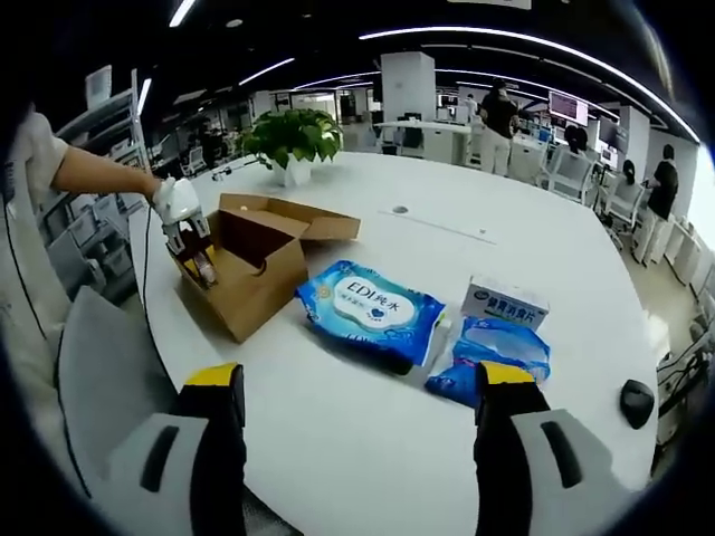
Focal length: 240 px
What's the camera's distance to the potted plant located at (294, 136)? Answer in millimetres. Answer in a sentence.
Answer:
The camera is separated from the potted plant located at (294, 136) by 667 mm.
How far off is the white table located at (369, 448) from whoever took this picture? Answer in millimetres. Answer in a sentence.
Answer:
In this image, the depth of the white table located at (369, 448) is roughly 182 mm.
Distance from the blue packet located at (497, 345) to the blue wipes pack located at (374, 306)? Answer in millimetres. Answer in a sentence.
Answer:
The Euclidean distance from the blue wipes pack located at (374, 306) to the blue packet located at (497, 345) measures 153 mm.
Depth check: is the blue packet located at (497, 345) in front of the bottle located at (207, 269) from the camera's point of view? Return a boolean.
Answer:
true
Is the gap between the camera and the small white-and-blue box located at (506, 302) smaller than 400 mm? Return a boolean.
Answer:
true
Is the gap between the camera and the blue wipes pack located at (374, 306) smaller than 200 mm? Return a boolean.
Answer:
false
